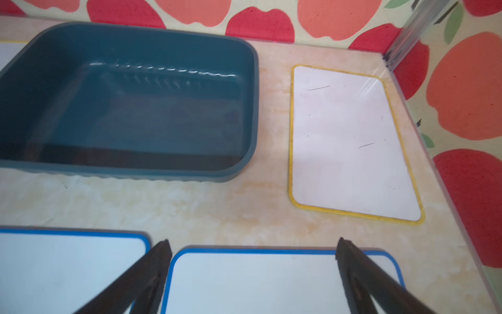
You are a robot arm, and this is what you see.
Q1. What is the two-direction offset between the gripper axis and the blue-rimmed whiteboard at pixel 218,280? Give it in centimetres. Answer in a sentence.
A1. Aligning the claw with the blue-rimmed whiteboard at pixel 218,280 in gripper coordinates takes 4.1 centimetres to the left and 14.3 centimetres down.

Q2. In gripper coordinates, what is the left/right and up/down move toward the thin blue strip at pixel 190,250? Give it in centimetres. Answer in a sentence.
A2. The in-plane displacement from the gripper axis to the thin blue strip at pixel 190,250 amounts to 8.0 centimetres to the left and 12.2 centimetres down.

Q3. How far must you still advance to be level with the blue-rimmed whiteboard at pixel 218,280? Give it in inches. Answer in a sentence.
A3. The remaining forward travel before the fingers are even with the blue-rimmed whiteboard at pixel 218,280 is 2.7 inches.

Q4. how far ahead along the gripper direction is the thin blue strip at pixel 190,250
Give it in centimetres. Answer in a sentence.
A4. The forward distance from the fingertips along the tool axis to the thin blue strip at pixel 190,250 is 9.1 centimetres.

